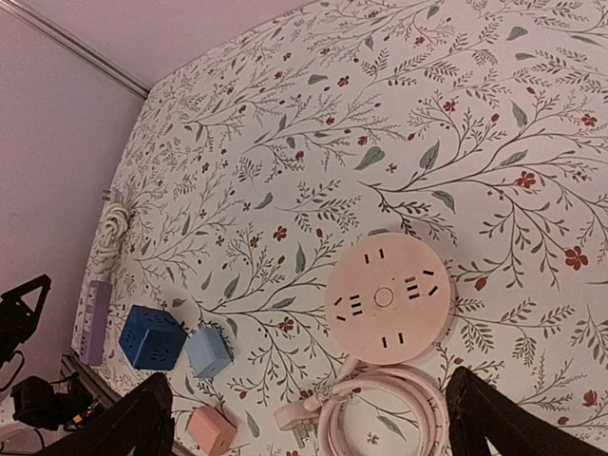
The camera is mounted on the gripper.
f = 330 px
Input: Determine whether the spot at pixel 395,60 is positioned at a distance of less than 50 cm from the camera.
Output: yep
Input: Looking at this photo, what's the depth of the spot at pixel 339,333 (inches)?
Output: approximately 9 in
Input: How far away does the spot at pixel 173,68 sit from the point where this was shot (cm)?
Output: approximately 71 cm
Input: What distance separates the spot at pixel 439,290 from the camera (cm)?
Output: approximately 21 cm
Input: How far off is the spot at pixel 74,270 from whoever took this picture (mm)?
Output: approximately 641 mm
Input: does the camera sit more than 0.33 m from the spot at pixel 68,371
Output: yep
